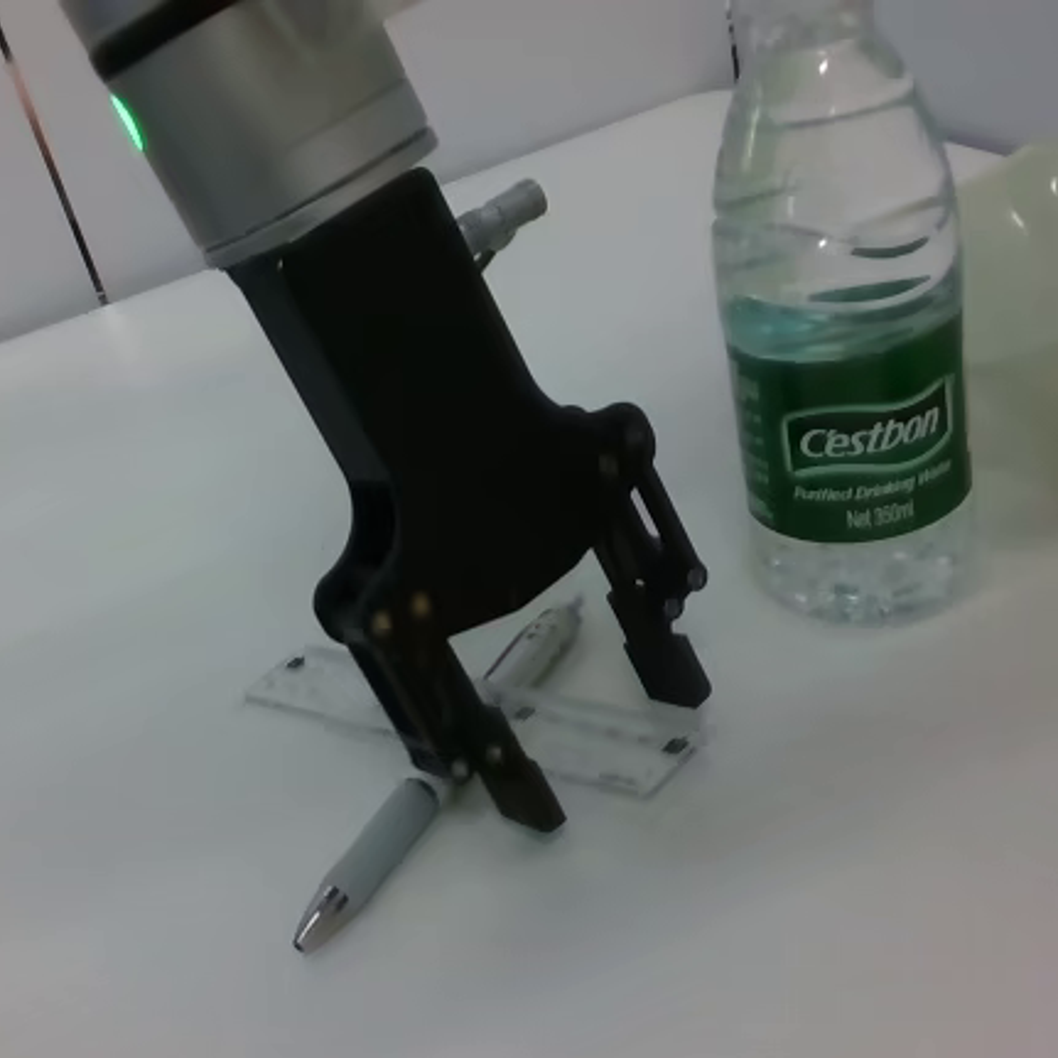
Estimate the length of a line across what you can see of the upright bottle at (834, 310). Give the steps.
True size ~ 5.7 cm
Opposite edges: (719, 318), (961, 303)
Size in the image = sqrt((961 - 719)**2 + (318 - 303)**2) = 242 px
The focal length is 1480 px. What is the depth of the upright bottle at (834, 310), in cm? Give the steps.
Depth = focal length * true size / size in the image = 1480 * 5.7 / 242 = 34.9 cm
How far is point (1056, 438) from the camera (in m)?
0.44
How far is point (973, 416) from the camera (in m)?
0.47
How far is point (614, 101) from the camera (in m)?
0.88
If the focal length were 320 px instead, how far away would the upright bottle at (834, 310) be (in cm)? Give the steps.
Depth = focal length * true size / size in the image = 320 * 5.7 / 242 = 7.5 cm
